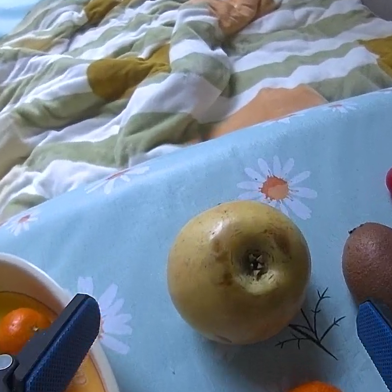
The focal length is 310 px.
Before I do anything, I need to know how wide the big yellow pear at pixel (238, 272) is.
Somewhere near 6.5 centimeters.

Need depth of the big yellow pear at pixel (238, 272) from the camera.
12.2 centimeters.

